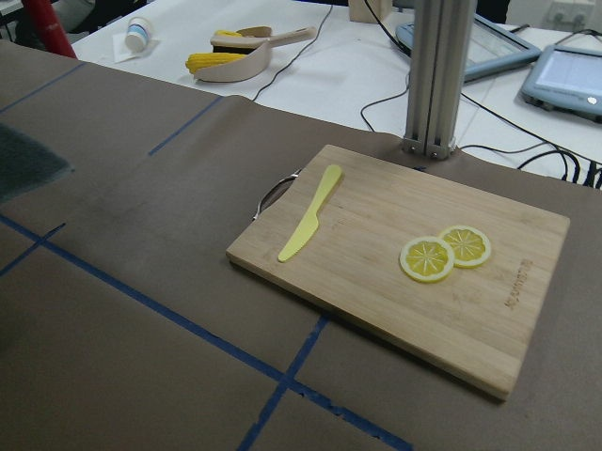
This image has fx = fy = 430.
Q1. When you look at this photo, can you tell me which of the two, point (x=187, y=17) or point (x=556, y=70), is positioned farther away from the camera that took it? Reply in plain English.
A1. The more distant is point (x=187, y=17).

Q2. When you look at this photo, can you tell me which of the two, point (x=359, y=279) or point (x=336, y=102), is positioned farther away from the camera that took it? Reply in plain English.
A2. The more distant is point (x=336, y=102).

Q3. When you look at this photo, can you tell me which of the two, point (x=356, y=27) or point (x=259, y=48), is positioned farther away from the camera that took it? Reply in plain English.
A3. The more distant is point (x=356, y=27).

